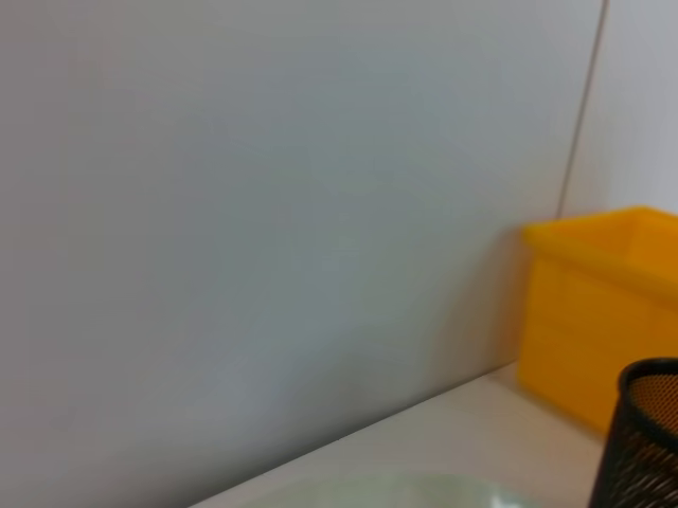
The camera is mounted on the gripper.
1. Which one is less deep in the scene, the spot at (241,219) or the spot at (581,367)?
The spot at (241,219).
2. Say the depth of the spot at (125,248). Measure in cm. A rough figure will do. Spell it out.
Twenty-seven centimetres.
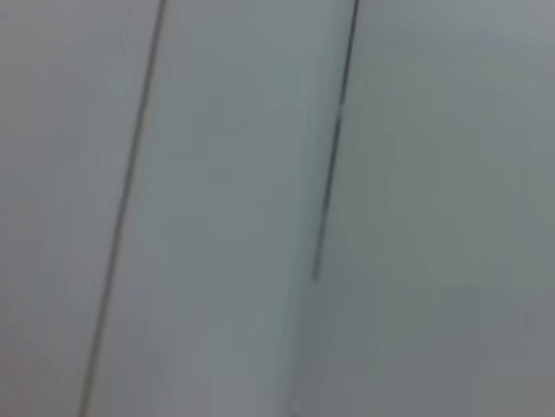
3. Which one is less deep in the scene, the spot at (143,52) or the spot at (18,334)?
The spot at (18,334).
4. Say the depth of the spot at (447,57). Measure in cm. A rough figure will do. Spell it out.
Ninety-six centimetres.
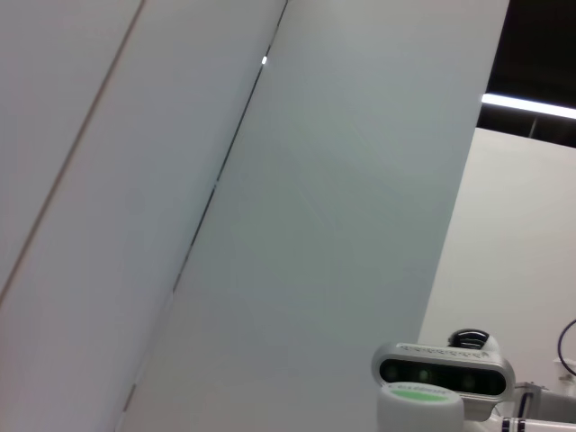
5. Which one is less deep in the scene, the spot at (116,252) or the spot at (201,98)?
The spot at (116,252).
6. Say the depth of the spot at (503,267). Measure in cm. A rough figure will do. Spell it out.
Two hundred eighty-seven centimetres.
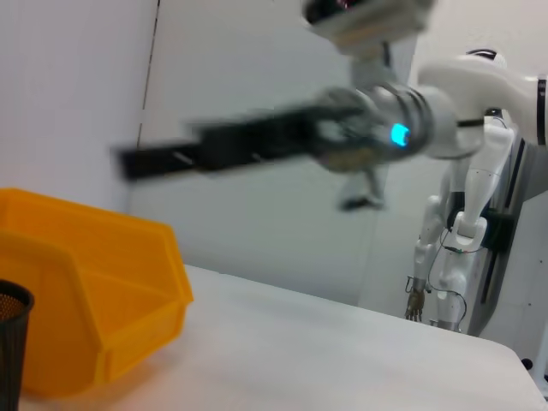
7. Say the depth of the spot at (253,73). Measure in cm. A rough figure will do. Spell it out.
Eighty centimetres.
